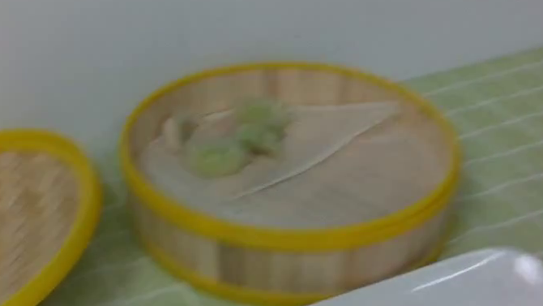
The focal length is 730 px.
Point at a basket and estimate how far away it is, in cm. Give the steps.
Location: (259, 264)
Edges: (128, 185), (455, 185)
Apparent size = 455 − 128 = 327 px
True size ≈ 23.2 cm
Depth = focal length × true size / apparent size = 730 × 23.2 / 327 = 51.8 cm
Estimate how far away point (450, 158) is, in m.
0.542
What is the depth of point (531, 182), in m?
0.623
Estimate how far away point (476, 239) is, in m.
0.567
